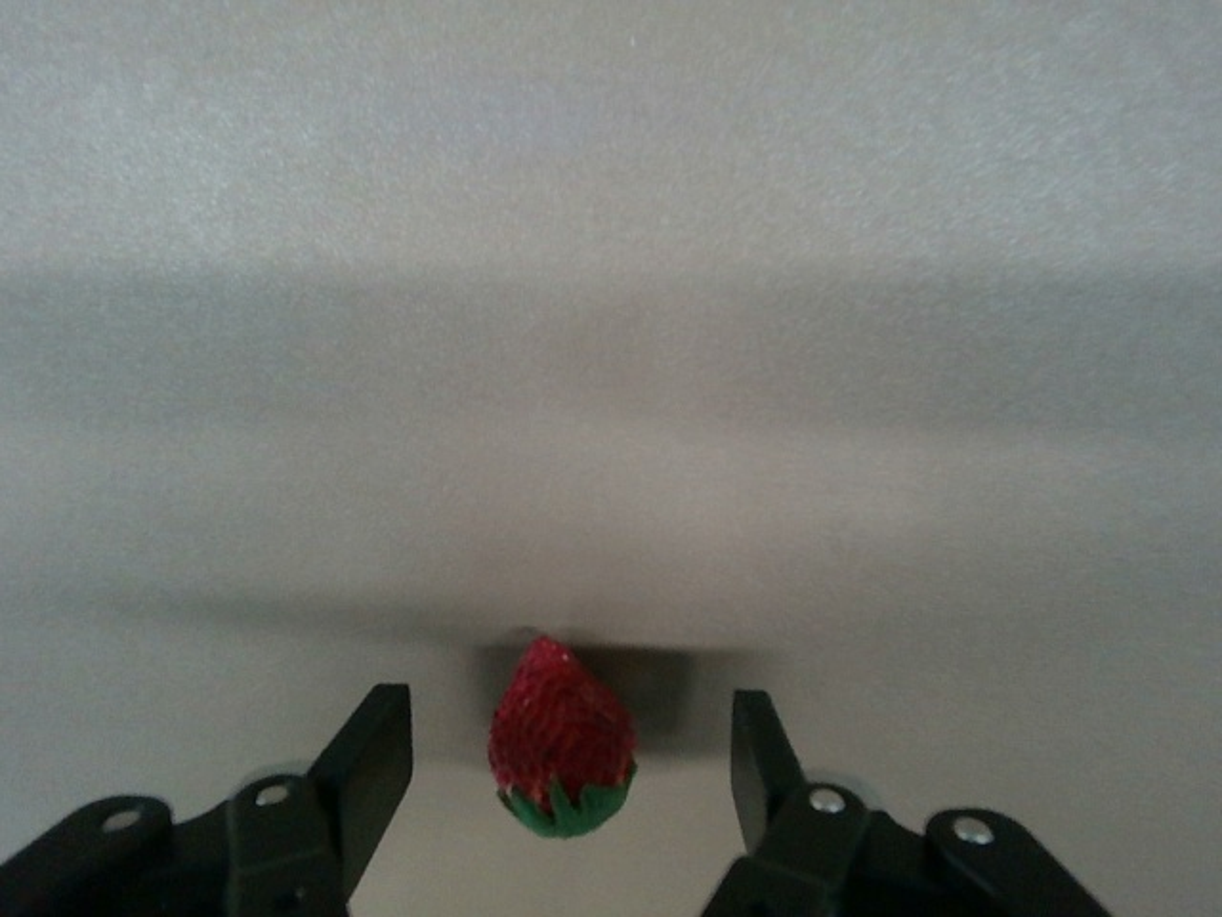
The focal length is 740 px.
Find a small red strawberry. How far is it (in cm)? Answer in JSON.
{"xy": [562, 744], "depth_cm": 14.5}
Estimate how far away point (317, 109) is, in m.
0.135
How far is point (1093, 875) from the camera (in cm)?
17.4
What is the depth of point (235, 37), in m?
0.133
